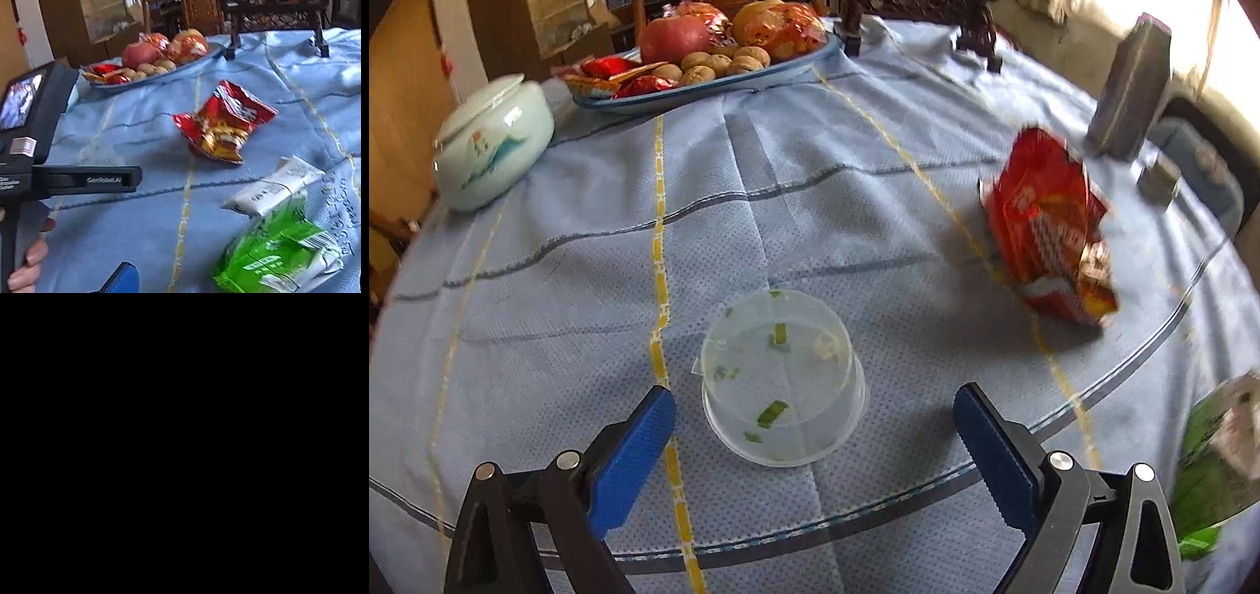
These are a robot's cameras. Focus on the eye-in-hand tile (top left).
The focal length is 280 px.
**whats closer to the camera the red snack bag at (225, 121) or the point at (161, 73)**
The red snack bag at (225, 121) sits closer.

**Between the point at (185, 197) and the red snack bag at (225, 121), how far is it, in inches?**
About 3.6 in, straight-line.

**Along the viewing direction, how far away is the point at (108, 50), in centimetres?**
Somewhere near 230.5 cm.

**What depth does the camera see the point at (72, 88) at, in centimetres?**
Around 21.2 cm.

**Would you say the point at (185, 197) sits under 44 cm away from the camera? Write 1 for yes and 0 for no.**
1

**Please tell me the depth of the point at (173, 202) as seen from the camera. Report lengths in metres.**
0.245 m, roughly.

